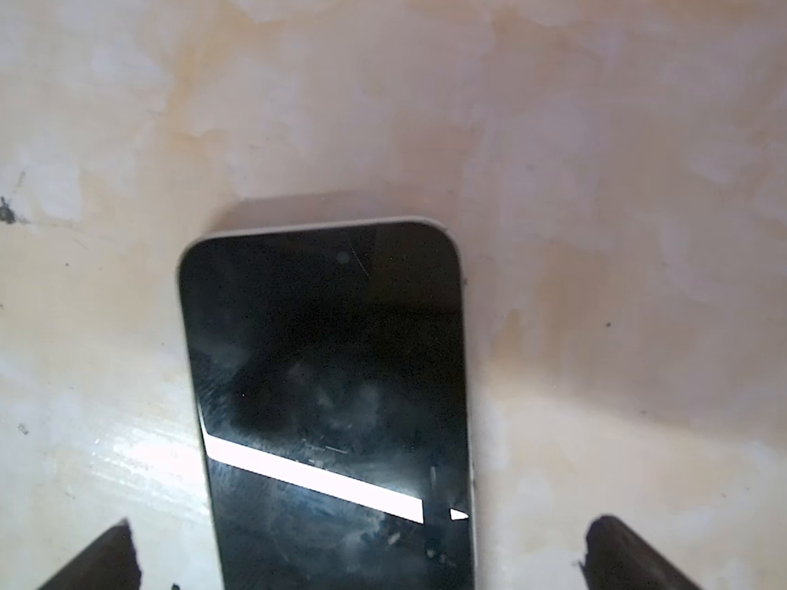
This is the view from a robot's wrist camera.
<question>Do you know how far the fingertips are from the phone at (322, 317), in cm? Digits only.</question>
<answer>4.9</answer>
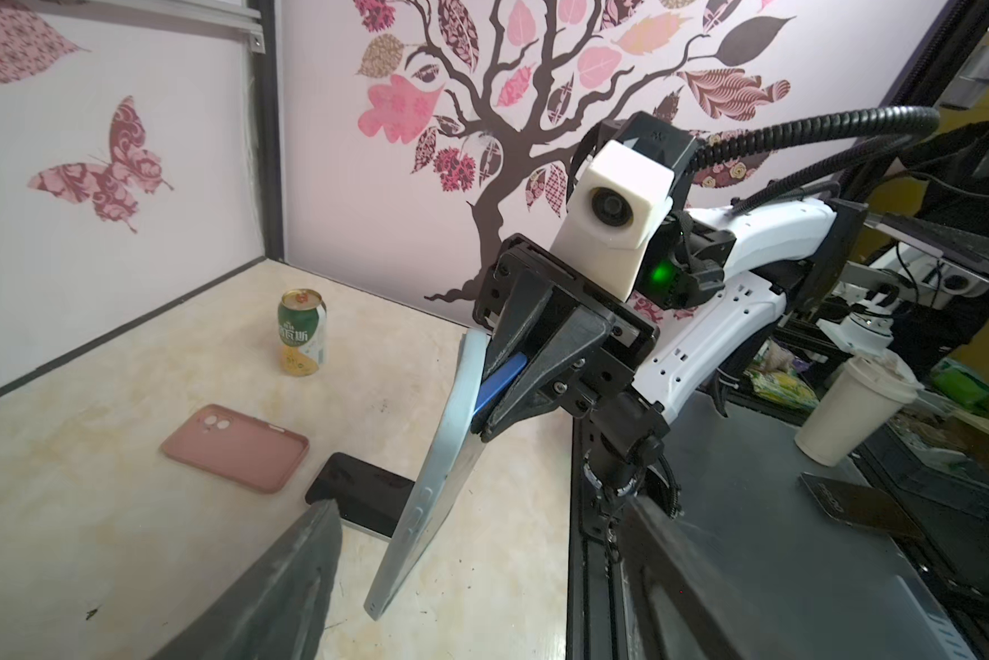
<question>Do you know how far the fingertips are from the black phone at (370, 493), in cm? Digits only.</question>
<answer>40.9</answer>
